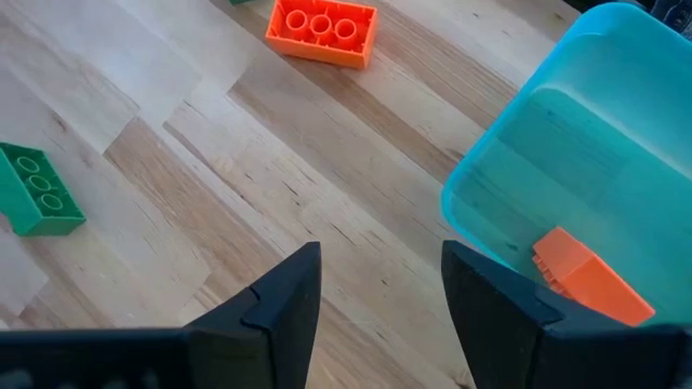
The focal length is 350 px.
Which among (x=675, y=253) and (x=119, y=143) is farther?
(x=119, y=143)

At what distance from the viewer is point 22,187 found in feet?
0.719

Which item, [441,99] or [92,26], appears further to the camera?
[92,26]

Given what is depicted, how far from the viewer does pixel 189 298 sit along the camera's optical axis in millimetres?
232

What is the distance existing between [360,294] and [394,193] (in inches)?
2.63

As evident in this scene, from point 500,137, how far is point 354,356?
0.165 metres

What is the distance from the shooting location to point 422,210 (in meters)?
0.223

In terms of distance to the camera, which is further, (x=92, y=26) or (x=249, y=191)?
(x=92, y=26)

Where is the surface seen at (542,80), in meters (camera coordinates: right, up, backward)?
(0.119, 0.072, -0.219)

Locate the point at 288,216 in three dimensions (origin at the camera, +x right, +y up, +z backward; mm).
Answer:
(-42, -14, -230)

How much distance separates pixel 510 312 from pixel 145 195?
0.247 metres

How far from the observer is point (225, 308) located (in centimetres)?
6.6

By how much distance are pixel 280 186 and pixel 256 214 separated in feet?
0.080

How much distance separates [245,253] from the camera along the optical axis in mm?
231

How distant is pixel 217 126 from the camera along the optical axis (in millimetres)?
241

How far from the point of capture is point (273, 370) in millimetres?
63

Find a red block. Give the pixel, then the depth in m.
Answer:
(590, 275), 0.152 m

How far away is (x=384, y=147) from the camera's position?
228 mm

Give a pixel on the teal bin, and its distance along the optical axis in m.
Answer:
(585,162), 0.215 m
